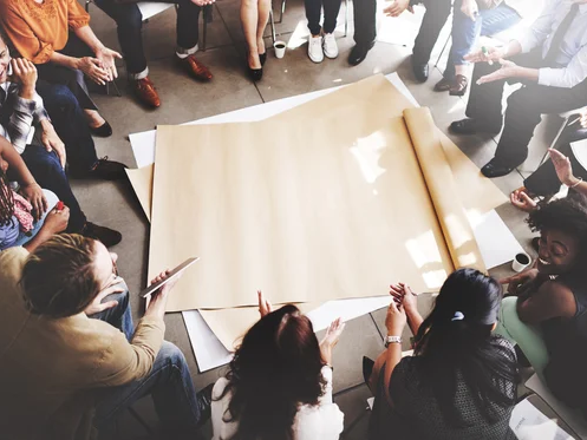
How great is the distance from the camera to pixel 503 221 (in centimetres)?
286

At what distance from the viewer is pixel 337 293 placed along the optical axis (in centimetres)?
256

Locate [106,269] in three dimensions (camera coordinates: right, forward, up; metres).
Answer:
(-0.57, 1.62, -0.15)

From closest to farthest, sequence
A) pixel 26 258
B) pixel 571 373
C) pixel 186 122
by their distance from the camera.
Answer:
pixel 26 258
pixel 571 373
pixel 186 122

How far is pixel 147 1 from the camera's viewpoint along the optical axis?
127 inches

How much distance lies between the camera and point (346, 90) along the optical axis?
3.48 meters

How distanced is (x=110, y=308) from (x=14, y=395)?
0.55 m

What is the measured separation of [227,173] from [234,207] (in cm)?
25

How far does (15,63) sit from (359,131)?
1.85 metres

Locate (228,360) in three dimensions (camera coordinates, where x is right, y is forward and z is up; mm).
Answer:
(-294, 2383, -637)

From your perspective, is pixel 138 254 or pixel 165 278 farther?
pixel 138 254

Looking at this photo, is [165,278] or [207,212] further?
[207,212]

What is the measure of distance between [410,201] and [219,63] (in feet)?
5.61

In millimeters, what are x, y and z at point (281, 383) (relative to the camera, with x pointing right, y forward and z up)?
(-34, 1506, -471)

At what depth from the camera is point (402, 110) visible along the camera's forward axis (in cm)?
334

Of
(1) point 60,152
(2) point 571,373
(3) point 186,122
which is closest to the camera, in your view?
(2) point 571,373

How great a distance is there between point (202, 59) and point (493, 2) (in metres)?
1.93

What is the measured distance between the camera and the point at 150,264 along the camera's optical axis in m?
2.65

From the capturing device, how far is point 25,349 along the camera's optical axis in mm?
1505

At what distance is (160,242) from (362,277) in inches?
41.4

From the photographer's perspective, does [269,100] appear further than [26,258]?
Yes

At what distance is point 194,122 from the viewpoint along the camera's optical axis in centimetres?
330

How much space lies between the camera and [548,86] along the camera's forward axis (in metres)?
2.75
